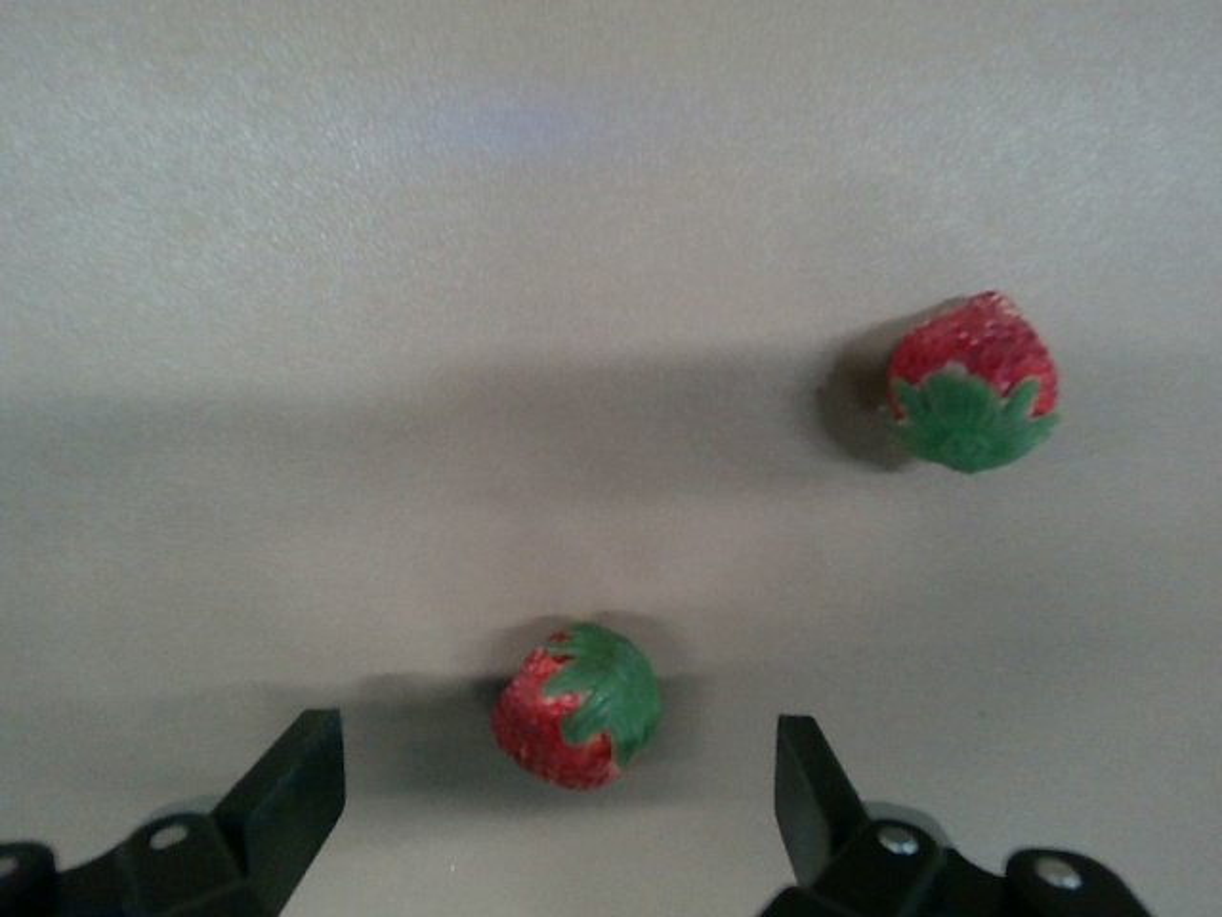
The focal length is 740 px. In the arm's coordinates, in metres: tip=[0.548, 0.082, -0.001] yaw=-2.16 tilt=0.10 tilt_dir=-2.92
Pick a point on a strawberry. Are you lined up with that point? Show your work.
Strawberry: at (579, 707)
Going straight down, the gripper lands at: (567, 730)
Offset right in the image ≈ 0.003 m
Offset up in the image ≈ 0.015 m
Image right, in the arm's axes = (cos(yaw), sin(yaw)) = (cos(-2.16), sin(-2.16)) = (-0.556, -0.831)
Image up, in the arm's axes = (-sin(yaw), cos(yaw)) = (0.831, -0.556)
Move = offset right * image right + offset up * image up = 0.003 * (-0.556, -0.831) + 0.015 * (0.831, -0.556) = (0.011, -0.011) m
New position = tip + move = (0.548, 0.082) + (0.011, -0.011) = (0.559, 0.071) m
Distance to move = sqrt(0.011^2 + (-0.011)^2) = 0.016 m
Lined up (within 0.02 m)? 0.016 < 0.02, so yes
